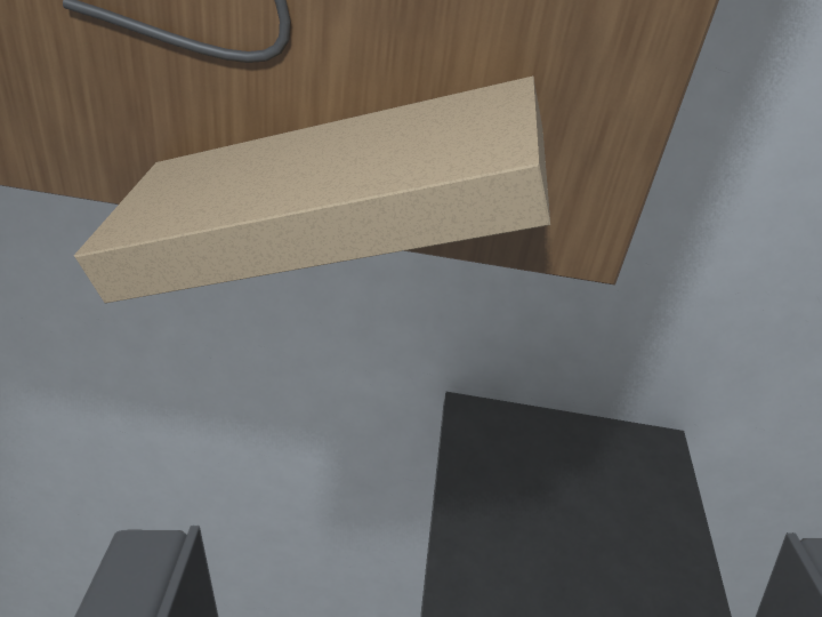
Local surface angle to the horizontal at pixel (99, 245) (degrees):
89°
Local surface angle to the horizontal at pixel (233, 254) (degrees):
0°
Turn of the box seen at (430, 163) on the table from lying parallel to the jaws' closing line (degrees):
15°
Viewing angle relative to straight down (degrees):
38°
